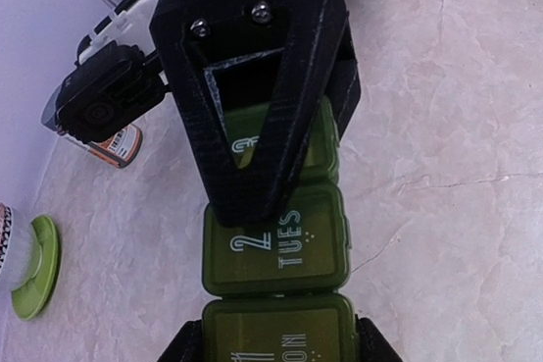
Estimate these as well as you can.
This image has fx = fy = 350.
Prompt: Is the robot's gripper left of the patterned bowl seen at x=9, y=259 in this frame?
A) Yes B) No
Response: B

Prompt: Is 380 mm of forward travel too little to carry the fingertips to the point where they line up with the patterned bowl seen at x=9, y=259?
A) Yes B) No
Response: B

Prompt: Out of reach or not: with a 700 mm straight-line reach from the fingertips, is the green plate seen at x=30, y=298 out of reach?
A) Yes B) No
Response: B

